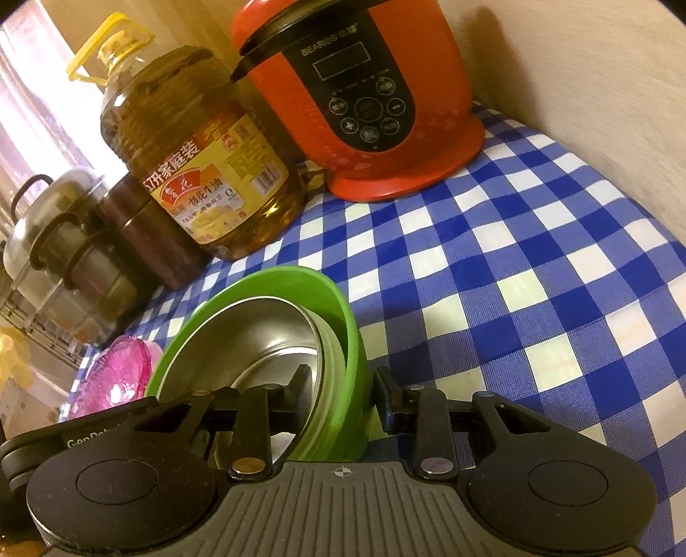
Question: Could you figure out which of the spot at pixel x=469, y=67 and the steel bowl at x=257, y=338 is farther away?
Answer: The spot at pixel x=469, y=67

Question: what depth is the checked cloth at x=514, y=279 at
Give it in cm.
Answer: About 19.0 cm

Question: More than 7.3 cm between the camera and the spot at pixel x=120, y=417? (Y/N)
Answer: Y

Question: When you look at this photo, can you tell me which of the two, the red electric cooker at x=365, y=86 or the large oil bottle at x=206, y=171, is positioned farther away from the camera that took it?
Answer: The large oil bottle

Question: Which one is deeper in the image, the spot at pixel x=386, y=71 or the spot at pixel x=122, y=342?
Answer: The spot at pixel x=122, y=342

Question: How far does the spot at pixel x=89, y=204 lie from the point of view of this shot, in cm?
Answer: About 37.6 cm

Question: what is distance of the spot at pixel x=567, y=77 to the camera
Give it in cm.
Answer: About 17.8 cm

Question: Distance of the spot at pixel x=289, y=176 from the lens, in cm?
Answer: About 37.5 cm

